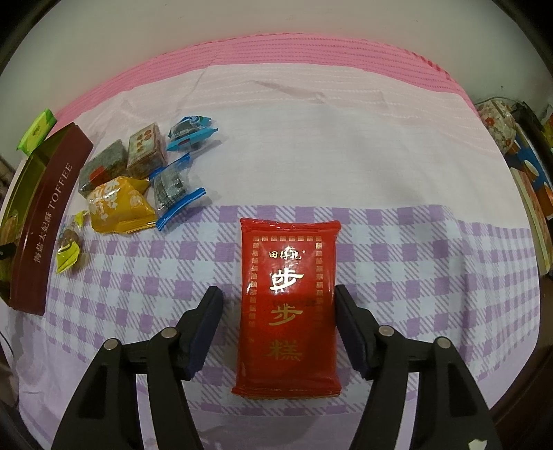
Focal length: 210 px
Query: Give the depth of the point at (198, 112) relative to the camera. In meters, please. Answer in JSON.
Result: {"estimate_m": 0.181}
Query: I'd like the distance from the camera to the point at (225, 199). In meters, please. Answer in JSON.
Result: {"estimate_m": 0.144}
Query: does the point at (279, 265) exceed 0.067m in distance from the camera
Answer in JSON.
Result: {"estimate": true}
Query: Camera distance of the point at (213, 413)? In meters, please. Answer in JSON.
Result: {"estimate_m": 0.097}
